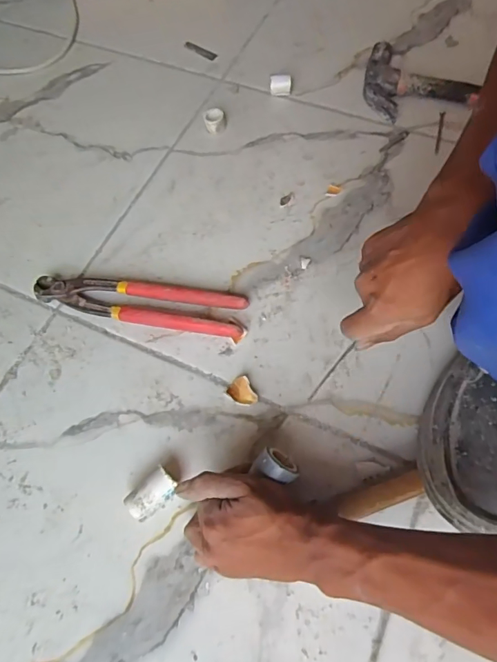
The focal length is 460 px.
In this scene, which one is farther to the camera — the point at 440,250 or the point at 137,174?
the point at 137,174

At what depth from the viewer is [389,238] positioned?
12.96 inches

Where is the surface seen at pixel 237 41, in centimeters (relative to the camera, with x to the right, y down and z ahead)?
(-1.6, -42.6, 67.1)

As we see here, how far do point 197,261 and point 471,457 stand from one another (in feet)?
1.07

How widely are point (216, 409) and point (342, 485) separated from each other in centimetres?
13.4

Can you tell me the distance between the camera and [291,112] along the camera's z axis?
1.979ft

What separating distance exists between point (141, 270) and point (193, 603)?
325 mm

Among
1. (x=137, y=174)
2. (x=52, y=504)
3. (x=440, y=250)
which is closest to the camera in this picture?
(x=440, y=250)

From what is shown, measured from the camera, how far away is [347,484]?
399 mm

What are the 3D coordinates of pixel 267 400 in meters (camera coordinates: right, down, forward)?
(0.018, 0.067, 0.439)

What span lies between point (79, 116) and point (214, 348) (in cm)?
38.4

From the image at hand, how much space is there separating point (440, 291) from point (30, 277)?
416 millimetres

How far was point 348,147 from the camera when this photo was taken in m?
0.57

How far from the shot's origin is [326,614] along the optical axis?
362mm

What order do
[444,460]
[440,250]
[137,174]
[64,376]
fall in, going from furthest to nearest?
1. [137,174]
2. [64,376]
3. [444,460]
4. [440,250]

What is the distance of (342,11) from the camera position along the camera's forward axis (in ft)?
2.26

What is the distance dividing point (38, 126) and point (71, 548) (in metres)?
0.52

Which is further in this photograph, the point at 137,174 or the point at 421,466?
the point at 137,174

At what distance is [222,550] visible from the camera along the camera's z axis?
0.33 meters

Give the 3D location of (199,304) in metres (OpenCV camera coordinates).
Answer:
(-0.051, -0.028, 0.479)

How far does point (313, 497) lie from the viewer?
1.277ft

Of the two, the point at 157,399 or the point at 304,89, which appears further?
the point at 304,89

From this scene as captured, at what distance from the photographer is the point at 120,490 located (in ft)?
1.34
